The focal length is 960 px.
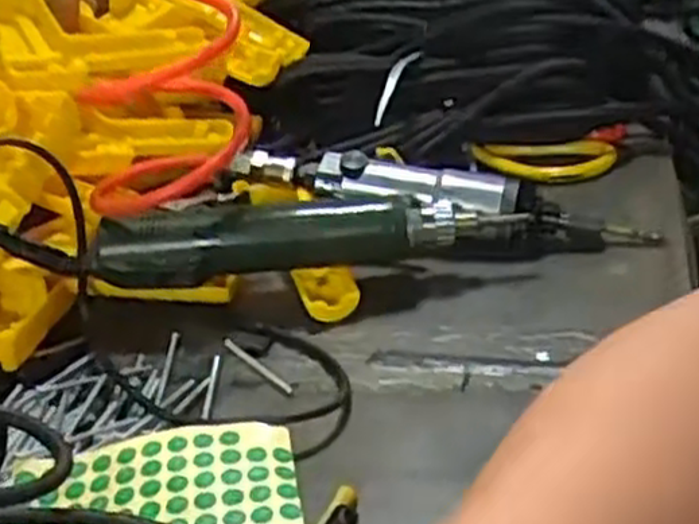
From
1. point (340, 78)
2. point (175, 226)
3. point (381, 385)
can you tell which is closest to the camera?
point (381, 385)

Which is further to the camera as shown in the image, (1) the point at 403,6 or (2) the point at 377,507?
(1) the point at 403,6

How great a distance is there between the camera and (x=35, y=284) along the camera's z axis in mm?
567

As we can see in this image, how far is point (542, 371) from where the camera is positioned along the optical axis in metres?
0.500

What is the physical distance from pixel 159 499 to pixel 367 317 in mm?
173

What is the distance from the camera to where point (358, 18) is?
0.743 metres

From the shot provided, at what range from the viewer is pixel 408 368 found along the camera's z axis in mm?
511

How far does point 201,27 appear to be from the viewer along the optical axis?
2.355 ft

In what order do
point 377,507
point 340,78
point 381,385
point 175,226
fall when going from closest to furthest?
point 377,507 < point 381,385 < point 175,226 < point 340,78

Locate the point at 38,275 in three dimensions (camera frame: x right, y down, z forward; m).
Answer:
(-0.181, 0.008, 0.564)

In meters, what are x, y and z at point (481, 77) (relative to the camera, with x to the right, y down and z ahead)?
(0.096, -0.134, 0.691)

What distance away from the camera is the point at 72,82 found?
64.5 cm

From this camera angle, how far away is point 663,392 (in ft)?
0.882

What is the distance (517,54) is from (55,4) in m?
0.352

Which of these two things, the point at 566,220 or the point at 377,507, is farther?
the point at 566,220

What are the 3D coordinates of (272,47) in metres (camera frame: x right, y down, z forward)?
(-0.060, -0.168, 0.751)

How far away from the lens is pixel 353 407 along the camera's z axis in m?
0.488

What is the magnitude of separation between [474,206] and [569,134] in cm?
15.1

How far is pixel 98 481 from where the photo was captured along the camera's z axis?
444 millimetres

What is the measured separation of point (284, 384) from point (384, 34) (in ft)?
1.105

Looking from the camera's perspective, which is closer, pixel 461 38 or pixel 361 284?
pixel 361 284

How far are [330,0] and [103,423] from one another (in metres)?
0.395

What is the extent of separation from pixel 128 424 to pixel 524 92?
0.371 metres
